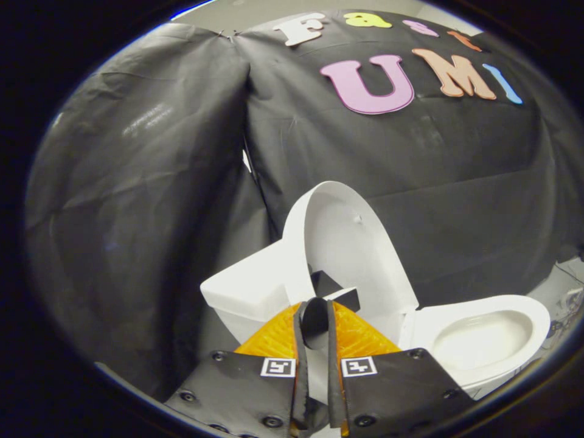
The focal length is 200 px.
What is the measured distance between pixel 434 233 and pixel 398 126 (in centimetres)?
42.1

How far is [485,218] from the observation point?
446 millimetres

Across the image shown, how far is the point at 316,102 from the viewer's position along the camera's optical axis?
1.856 feet

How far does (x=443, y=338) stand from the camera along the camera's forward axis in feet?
0.804

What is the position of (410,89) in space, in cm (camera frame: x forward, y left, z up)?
(43.7, -36.9, 51.6)

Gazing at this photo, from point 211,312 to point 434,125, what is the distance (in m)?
0.864

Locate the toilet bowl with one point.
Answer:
(484,341)

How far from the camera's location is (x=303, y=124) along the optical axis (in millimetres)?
593

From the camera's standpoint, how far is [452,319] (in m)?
0.270

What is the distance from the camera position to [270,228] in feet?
2.013

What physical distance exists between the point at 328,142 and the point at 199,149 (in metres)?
0.386

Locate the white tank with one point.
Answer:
(244, 286)

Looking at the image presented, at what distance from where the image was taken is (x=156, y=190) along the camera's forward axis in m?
0.309

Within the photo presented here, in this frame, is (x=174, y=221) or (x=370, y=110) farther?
(x=370, y=110)

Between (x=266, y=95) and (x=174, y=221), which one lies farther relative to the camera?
(x=266, y=95)

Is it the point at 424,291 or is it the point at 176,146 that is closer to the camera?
the point at 176,146

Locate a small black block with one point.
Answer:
(326,284)

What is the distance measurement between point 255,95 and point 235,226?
56.4 centimetres

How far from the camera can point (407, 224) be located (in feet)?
1.810

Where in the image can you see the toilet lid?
[347,243]

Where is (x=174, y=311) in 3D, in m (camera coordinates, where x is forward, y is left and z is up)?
(0.299, 0.239, -0.199)
